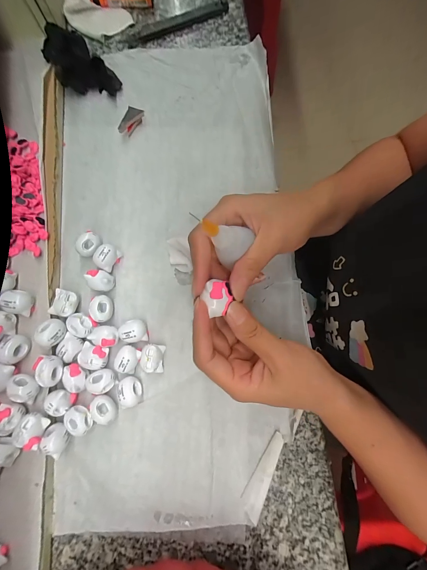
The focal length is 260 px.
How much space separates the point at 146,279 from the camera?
26.2cm

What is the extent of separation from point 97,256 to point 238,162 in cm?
18.4

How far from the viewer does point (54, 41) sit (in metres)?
0.286

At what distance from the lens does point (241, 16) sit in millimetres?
332

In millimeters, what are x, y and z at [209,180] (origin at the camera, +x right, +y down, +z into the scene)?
(-4, -116, 286)

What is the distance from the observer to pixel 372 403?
0.692 ft

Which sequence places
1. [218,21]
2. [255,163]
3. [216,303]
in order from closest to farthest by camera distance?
[216,303]
[255,163]
[218,21]

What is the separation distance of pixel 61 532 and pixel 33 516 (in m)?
0.028

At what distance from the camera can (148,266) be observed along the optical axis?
26.5cm

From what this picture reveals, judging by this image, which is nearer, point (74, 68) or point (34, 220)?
point (34, 220)

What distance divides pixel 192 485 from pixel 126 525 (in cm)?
6.2

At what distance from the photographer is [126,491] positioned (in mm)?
223

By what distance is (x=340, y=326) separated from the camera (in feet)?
0.781

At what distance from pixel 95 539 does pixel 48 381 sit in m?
0.141

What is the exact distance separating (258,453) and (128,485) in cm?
11.7

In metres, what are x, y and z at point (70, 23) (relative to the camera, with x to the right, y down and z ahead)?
(-0.180, -0.331, 0.326)

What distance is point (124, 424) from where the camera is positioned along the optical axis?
23.6 cm

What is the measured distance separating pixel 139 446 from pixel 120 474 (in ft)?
0.086

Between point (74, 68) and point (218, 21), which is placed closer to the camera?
point (74, 68)

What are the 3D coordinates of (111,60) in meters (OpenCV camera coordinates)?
(-0.127, -0.278, 0.320)

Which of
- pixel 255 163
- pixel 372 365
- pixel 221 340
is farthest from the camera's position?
pixel 255 163

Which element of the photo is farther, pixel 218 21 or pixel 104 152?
pixel 218 21

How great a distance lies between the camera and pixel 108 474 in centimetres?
22.6
